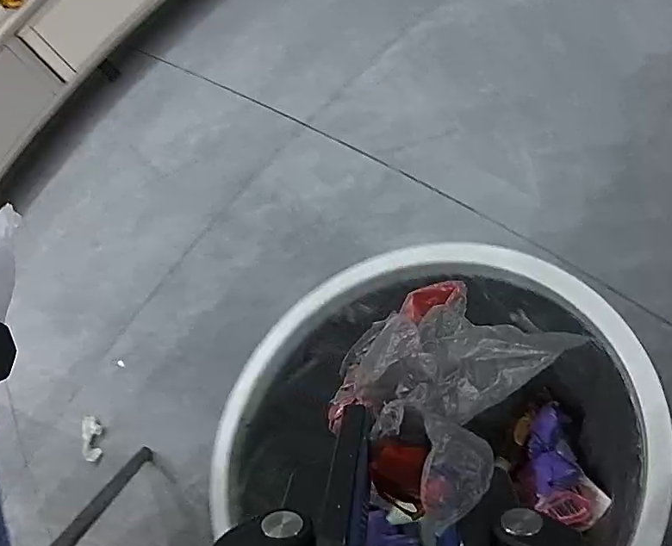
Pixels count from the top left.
Prompt: How far back from the lens is the surface at (173, 441)? Use a full sentence.
Response: The range from the camera to the surface at (173, 441) is 66.5 cm.

Prompt: Who's closer to the camera, the round white bin at (657, 421) or the small white scrap at (90, 436)? Use a full sentence.
Response: For the round white bin at (657, 421) versus the small white scrap at (90, 436), closer to the camera is the round white bin.

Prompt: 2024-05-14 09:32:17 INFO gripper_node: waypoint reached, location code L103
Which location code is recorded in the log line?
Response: L103

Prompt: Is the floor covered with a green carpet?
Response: No, the floor is a smooth grey surface.

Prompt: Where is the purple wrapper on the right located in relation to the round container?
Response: Inside the round container

Prompt: Which is the far one, the surface at (120, 176) or the surface at (139, 423)? Use a full sentence.
Response: Measured from the camera, the farther of the surface at (120, 176) and the surface at (139, 423) is the surface at (120, 176).

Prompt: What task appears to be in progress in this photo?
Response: Litter appears to be being placed into a waste bin.

